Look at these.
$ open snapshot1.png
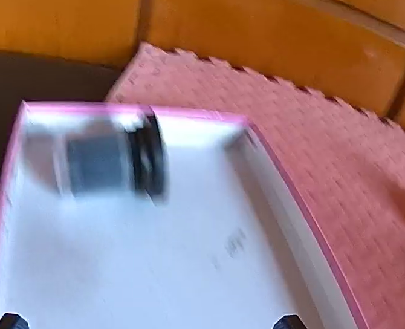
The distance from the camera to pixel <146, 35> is 48.3 centimetres.
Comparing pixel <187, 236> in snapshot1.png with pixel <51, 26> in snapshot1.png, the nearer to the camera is pixel <187, 236> in snapshot1.png.
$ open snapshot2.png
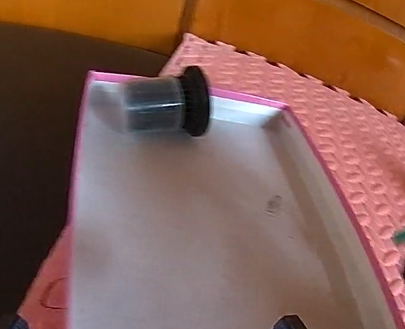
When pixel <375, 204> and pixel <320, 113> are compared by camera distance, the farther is pixel <320, 113>.
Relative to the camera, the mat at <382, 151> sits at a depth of 42.1 centimetres.
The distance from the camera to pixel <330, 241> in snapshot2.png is 25.9 centimetres.
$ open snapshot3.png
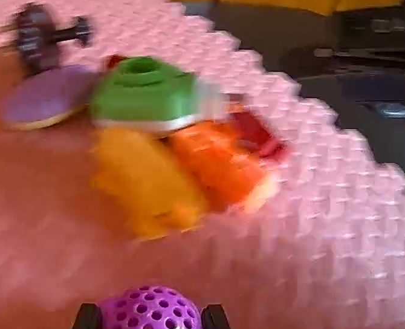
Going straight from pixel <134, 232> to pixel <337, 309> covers 11.2 centimetres.
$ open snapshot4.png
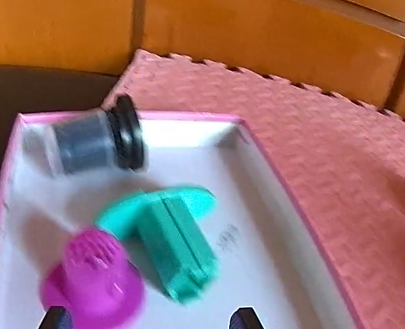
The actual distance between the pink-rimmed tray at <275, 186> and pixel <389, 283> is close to 11.6 centimetres.
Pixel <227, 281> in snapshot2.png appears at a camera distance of 20.9 centimetres.
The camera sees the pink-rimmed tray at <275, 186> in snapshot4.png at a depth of 26.4 centimetres.
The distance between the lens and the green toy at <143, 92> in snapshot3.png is 21.0 centimetres.
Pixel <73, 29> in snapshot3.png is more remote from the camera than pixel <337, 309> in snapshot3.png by 6.2 centimetres.
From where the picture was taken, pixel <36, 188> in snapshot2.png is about 25.7 centimetres away.
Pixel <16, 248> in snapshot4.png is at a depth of 19.7 centimetres.
